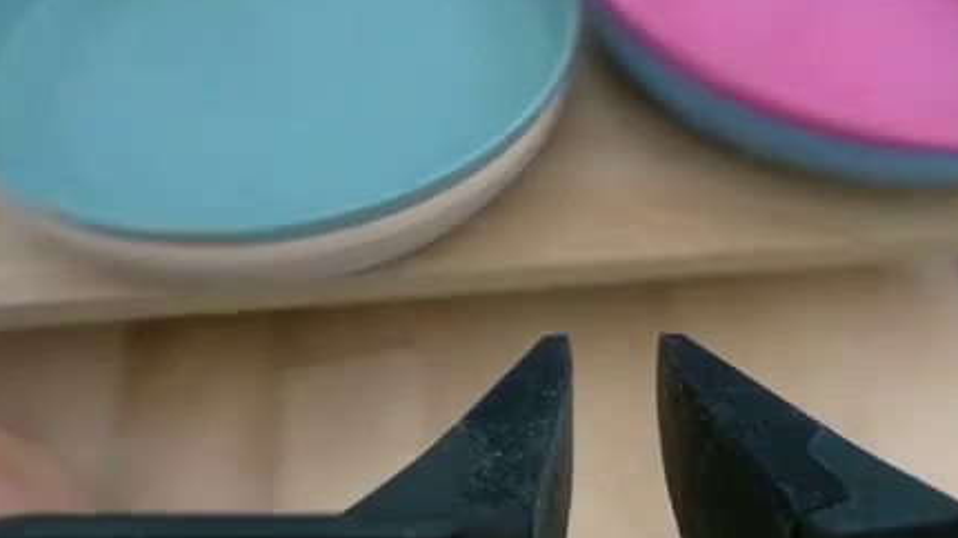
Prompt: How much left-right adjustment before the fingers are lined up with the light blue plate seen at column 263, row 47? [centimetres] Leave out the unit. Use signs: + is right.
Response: -11.7

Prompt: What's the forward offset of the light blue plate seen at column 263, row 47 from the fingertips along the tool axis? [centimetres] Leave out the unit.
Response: 17.3

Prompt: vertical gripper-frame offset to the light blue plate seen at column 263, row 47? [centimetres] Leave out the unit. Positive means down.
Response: -2.9

